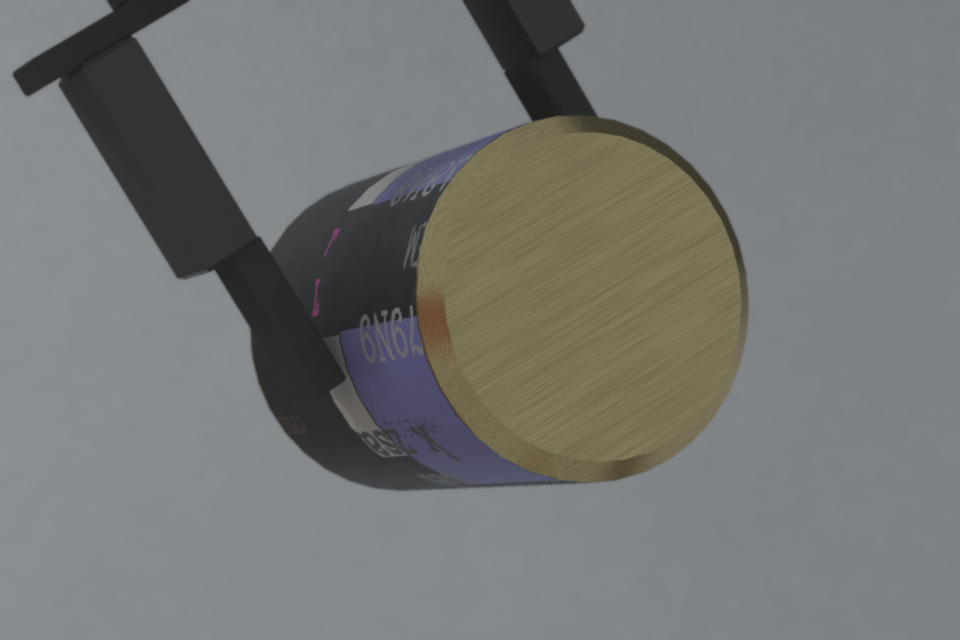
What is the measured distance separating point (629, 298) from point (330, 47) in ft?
1.533

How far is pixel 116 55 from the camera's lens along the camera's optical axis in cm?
52.9

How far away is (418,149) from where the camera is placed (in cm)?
95.6

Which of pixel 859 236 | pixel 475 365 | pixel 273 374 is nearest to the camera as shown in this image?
pixel 475 365

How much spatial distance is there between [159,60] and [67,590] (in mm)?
204

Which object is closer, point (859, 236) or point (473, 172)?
point (473, 172)

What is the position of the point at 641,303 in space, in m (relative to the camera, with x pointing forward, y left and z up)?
(0.522, -0.032, 0.003)

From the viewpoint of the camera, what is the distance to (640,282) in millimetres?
522

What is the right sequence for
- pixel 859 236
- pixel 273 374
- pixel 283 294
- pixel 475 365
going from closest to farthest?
pixel 475 365
pixel 283 294
pixel 273 374
pixel 859 236

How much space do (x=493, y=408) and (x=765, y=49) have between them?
0.489m

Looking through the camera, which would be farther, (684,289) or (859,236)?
(859,236)

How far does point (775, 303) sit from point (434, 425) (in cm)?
42.8

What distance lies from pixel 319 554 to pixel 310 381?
366 mm

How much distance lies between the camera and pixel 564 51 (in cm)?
97.0

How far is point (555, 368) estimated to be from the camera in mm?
513

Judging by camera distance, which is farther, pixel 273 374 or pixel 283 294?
pixel 273 374

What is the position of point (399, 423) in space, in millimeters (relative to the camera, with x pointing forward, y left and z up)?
(538, 17, -21)

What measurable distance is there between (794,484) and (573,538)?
8.0 cm

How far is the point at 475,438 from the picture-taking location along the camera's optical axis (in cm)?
51.2

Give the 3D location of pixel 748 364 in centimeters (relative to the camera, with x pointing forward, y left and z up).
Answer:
(92.7, -9.6, -1.6)

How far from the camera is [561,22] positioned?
1.871ft

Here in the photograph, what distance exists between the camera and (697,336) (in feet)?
1.728

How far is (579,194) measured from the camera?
1.701ft
